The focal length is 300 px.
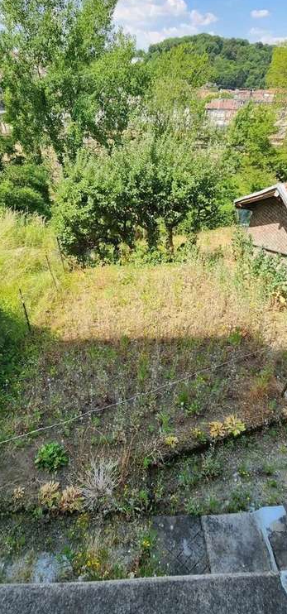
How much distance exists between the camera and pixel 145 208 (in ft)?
22.5

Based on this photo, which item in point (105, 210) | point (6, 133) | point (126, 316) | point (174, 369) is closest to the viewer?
point (174, 369)

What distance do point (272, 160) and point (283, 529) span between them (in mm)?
23153

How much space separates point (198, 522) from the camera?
2.33 meters

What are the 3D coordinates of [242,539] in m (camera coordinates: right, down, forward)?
(0.67, 1.56, 2.08)

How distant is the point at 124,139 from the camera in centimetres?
814

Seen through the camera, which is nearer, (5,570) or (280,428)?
(5,570)

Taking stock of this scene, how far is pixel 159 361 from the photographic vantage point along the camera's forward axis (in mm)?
3820

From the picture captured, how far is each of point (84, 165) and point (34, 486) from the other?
20.0 feet

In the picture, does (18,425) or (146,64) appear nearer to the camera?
(18,425)

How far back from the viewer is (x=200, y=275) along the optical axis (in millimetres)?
5441

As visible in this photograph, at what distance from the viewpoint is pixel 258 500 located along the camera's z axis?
2.50 metres

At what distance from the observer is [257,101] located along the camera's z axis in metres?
27.9

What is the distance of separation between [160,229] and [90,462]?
17.9 feet

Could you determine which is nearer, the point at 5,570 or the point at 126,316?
the point at 5,570

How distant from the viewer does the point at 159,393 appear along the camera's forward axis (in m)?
3.42

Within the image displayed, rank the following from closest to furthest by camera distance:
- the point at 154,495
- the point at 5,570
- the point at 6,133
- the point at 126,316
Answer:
1. the point at 5,570
2. the point at 154,495
3. the point at 126,316
4. the point at 6,133

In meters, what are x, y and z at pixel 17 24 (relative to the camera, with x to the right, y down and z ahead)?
(-4.41, -9.90, 10.24)

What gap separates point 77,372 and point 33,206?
8.63 m

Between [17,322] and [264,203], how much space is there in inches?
269

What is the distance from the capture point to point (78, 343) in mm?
4181

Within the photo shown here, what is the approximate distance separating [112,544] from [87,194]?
19.3ft

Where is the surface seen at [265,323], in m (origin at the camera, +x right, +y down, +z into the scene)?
(1.79, 0.23, 4.48)
